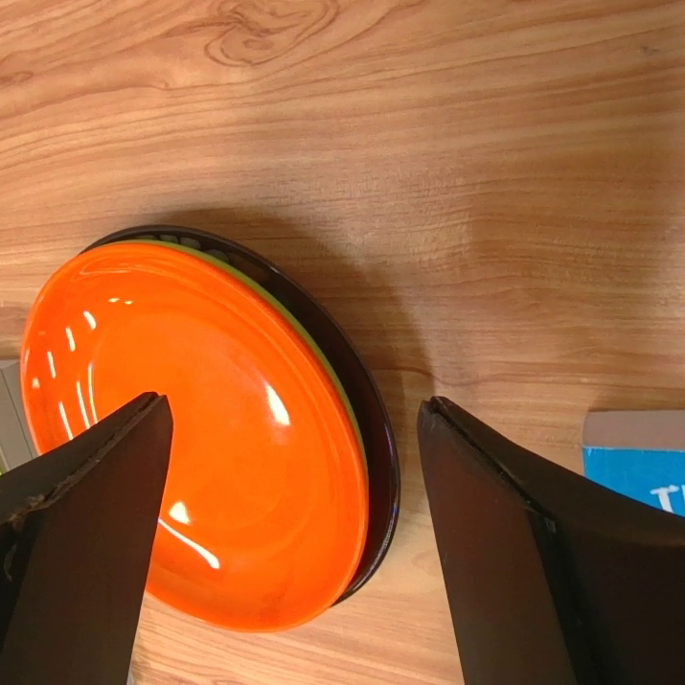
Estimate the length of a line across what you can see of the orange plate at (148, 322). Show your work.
True span ≈ 14.4 cm
Edge pixels: (68, 261), (333, 602)
Span in pixels = √((333 - 68)² + (602 - 261)²) = 432 px
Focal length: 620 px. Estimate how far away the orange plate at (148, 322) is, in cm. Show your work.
Distance = focal length × true span / span in pixels = 620 × 14.4 / 432 = 20.7 cm
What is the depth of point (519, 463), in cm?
9.7
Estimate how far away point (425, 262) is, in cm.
18.7
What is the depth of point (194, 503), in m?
0.237
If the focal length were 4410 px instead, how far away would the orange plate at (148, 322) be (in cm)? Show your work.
Distance = focal length × true span / span in pixels = 4410 × 14.4 / 432 = 147.0 cm
